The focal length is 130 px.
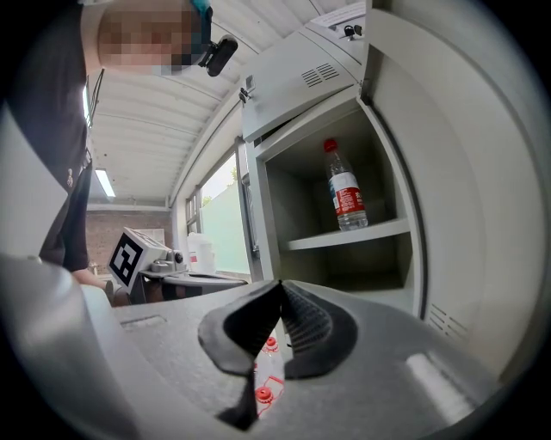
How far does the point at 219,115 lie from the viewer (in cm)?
127.2

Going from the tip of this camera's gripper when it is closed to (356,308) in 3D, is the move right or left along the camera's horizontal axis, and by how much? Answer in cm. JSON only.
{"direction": "right", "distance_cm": 4.9}

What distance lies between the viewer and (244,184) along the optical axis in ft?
4.737

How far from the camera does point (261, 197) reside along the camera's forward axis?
28.2 cm

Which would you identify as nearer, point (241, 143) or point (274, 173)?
point (274, 173)

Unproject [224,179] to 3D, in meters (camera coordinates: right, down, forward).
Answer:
(-0.828, -0.590, 1.919)

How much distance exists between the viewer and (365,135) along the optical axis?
0.271 metres

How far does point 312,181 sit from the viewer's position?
57.0cm

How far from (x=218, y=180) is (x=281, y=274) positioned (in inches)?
85.71

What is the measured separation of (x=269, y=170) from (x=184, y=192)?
3.306 meters

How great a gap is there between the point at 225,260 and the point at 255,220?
192.5 centimetres

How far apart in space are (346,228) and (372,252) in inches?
12.85

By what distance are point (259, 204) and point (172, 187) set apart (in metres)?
3.790

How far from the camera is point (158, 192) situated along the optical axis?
109.61 inches

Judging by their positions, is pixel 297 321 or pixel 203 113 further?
pixel 203 113

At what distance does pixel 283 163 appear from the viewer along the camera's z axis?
370mm

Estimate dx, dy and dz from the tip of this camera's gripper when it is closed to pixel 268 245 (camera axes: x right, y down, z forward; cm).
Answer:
(-1.2, 0.7, 16.2)

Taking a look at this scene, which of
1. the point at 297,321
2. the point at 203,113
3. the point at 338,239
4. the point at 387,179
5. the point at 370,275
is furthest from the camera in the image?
the point at 203,113

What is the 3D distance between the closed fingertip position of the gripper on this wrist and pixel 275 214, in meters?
0.224

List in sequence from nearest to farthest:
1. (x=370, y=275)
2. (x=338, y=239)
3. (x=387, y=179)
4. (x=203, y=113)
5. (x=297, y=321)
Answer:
(x=297, y=321), (x=338, y=239), (x=387, y=179), (x=370, y=275), (x=203, y=113)

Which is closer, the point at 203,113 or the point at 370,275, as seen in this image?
the point at 370,275

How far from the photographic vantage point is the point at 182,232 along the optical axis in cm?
290.6

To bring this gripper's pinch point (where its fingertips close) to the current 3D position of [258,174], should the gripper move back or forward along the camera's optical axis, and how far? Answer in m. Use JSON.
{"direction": "forward", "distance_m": 0.186}

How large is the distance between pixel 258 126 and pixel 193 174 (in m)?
2.547

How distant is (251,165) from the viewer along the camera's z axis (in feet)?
1.000

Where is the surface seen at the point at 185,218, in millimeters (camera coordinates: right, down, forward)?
(-2401, 54, 3008)

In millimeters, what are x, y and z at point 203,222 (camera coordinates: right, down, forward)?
(-1496, 112, 2447)
